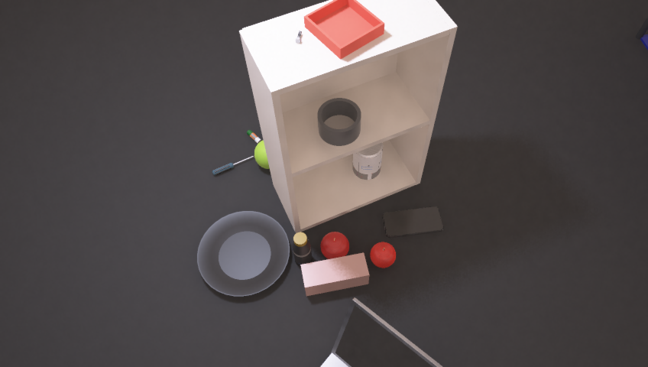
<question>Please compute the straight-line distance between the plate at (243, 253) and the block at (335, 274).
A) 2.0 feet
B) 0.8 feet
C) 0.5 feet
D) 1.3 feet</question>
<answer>B</answer>
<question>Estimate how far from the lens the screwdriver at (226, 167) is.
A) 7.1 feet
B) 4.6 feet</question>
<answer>B</answer>
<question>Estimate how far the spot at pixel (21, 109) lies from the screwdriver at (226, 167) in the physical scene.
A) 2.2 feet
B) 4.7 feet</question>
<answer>A</answer>
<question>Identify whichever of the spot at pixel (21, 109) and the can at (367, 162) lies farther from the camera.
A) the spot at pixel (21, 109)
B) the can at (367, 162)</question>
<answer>A</answer>
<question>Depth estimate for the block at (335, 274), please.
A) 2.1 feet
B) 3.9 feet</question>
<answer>B</answer>
